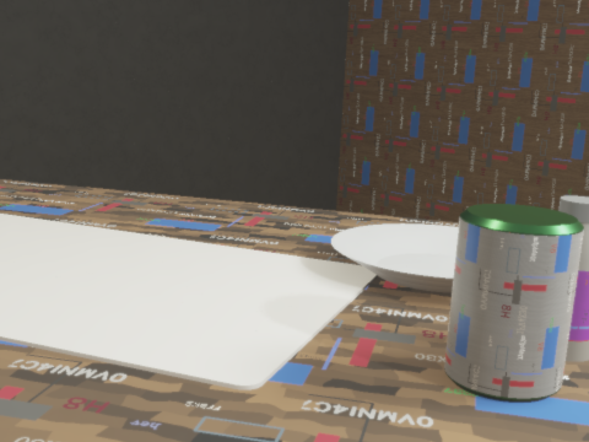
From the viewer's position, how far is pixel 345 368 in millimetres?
504

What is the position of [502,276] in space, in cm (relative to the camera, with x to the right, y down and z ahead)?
(12.1, 3.2, 44.8)

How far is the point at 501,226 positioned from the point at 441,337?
151 mm

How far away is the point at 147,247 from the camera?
2.544 ft

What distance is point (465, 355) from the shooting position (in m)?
0.471

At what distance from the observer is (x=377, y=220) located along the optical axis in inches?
38.34

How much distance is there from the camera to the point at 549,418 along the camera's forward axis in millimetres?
446

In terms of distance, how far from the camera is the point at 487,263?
1.482 ft

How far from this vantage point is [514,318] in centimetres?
45.0

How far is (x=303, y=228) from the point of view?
905mm

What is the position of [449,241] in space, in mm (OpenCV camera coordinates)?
(162, 21, 806)

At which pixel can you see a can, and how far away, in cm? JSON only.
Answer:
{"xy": [512, 301], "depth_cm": 44.8}

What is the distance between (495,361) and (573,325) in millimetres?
102
